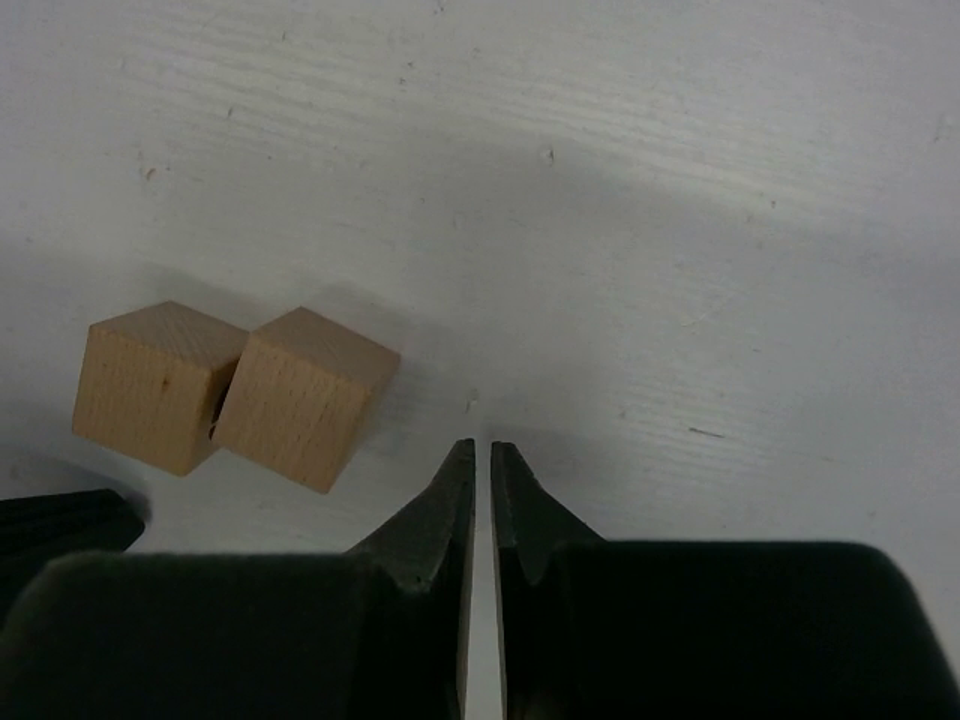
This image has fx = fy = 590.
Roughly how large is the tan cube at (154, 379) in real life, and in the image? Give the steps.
Actual size ~ 4.0 cm
Endpoints: (132, 456), (176, 304)
Apparent size = sqrt((176 - 132)**2 + (456 - 304)**2) = 158 px
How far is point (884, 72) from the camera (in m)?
0.128
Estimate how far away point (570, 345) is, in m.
0.151
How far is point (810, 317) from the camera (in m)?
0.144
